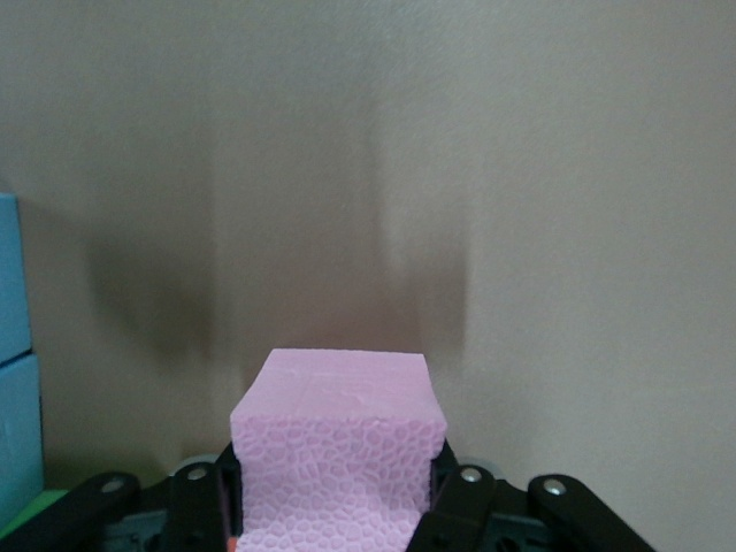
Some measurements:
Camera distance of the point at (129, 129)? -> about 15.9 cm
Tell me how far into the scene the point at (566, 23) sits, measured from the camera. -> about 15.6 cm
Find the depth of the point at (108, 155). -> about 16.1 cm
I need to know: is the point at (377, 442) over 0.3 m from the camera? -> no
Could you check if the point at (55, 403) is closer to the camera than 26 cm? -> yes
